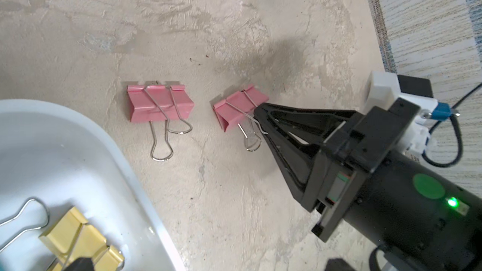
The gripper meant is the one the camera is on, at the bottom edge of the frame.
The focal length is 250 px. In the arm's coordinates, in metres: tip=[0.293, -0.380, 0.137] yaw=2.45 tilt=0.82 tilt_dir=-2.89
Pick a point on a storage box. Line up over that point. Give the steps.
Storage box: at (151, 221)
Where the gripper would land: (159, 238)
Offset right in the picture: about -0.005 m
Offset up in the picture: about 0.009 m
Picture right, in the arm's axes = (cos(yaw), sin(yaw)) = (cos(2.45), sin(2.45)) = (-0.770, 0.638)
Picture up, in the arm's axes = (-sin(yaw), cos(yaw)) = (-0.638, -0.770)
Move = offset right * picture right + offset up * picture up = -0.005 * (-0.770, 0.638) + 0.009 * (-0.638, -0.770) = (-0.002, -0.010) m
Goal = tip + move = (0.293, -0.380) + (-0.002, -0.010) = (0.291, -0.390) m
Distance to move = sqrt((-0.002)^2 + (-0.010)^2) = 0.010 m
Already lined up (within 0.02 m)? 0.010 < 0.02, so yes
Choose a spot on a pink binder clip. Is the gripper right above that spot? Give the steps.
Pink binder clip: at (234, 104)
Where the gripper would land: (159, 238)
Offset right in the picture: about 0.091 m
Offset up in the picture: about 0.096 m
Picture right, in the arm's axes = (cos(yaw), sin(yaw)) = (cos(2.45), sin(2.45)) = (-0.770, 0.638)
Picture up, in the arm's axes = (-sin(yaw), cos(yaw)) = (-0.638, -0.770)
Move = offset right * picture right + offset up * picture up = 0.091 * (-0.770, 0.638) + 0.096 * (-0.638, -0.770) = (-0.131, -0.016) m
Goal = tip + move = (0.293, -0.380) + (-0.131, -0.016) = (0.162, -0.396) m
Distance to move = sqrt((-0.131)^2 + (-0.016)^2) = 0.132 m
Lined up (within 0.02 m)? 0.132 >= 0.02, so no
